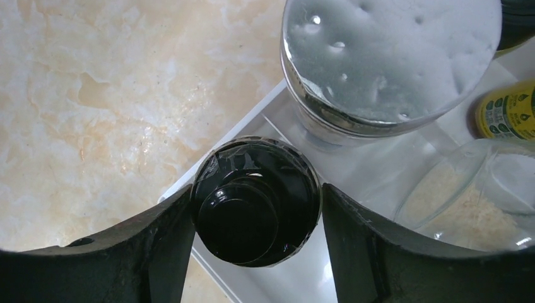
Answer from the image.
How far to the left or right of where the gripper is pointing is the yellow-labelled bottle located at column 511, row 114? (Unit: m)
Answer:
right: 0.153 meters
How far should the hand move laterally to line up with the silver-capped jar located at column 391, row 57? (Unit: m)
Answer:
right: 0.037 meters
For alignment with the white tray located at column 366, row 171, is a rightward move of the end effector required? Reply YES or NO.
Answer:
YES
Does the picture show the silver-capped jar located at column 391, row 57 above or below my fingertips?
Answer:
above
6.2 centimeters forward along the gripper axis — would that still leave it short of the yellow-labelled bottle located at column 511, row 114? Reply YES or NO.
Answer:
NO
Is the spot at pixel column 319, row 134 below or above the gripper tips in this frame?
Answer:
above
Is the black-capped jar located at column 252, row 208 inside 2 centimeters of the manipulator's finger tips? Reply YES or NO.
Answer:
NO
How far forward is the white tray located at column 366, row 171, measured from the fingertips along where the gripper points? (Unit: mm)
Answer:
49 millimeters
